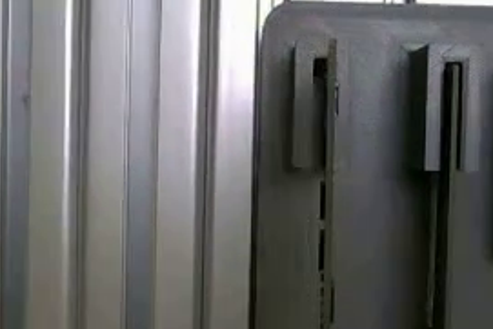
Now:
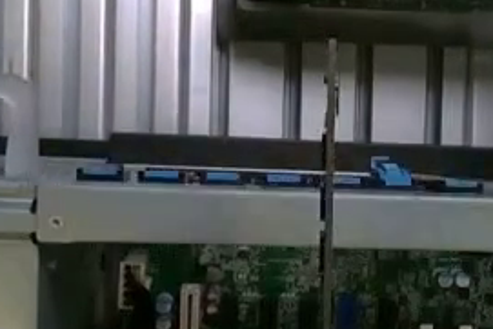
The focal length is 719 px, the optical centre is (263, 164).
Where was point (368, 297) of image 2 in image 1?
out of view
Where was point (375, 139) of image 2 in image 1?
out of view
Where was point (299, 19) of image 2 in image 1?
out of view
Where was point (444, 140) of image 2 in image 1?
out of view
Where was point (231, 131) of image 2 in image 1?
out of view
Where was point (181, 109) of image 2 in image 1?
out of view
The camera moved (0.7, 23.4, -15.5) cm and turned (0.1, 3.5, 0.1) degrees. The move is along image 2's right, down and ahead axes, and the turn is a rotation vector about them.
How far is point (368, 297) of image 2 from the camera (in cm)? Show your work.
In image 1: out of view, so can't triangulate
Estimated depth ≈ 37.8 cm
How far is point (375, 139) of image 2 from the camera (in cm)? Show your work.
In image 1: out of view, so can't triangulate
Estimated depth ≈ 39.5 cm
